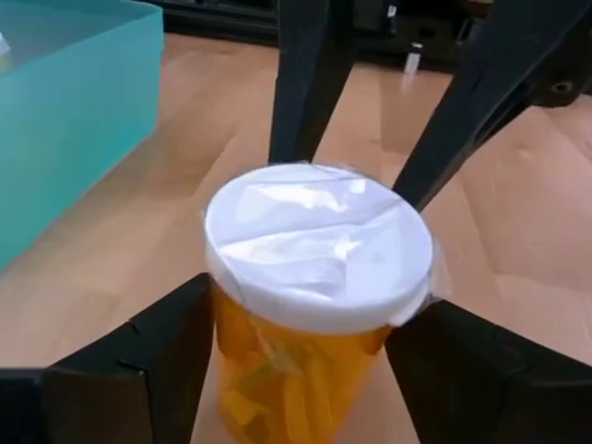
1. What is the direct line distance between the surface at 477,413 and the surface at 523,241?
~16.9 centimetres
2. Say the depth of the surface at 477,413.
6.6 centimetres from the camera.
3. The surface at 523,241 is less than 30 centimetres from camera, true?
yes
